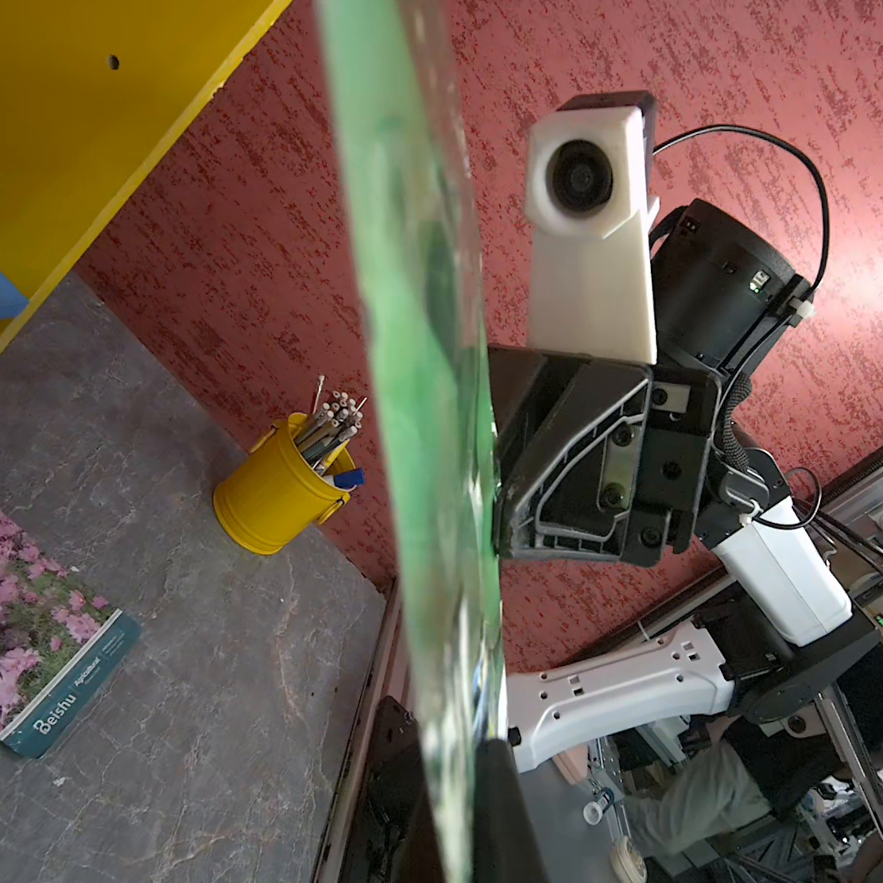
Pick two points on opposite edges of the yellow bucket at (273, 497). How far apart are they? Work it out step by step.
True size ≈ 9.0 cm
Opposite edges: (251, 451), (303, 530)
Apparent size = sqrt((303 - 251)^2 + (530 - 451)^2) = 95 px
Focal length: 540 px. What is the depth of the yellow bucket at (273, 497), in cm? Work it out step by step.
Depth = focal length * true size / apparent size = 540 * 9.0 / 95 = 51.2 cm
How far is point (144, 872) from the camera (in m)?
0.321
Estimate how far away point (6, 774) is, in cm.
29.5
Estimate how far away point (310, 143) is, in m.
0.592
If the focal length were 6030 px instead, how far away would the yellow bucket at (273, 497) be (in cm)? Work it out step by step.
Depth = focal length * true size / apparent size = 6030 * 9.0 / 95 = 571.3 cm
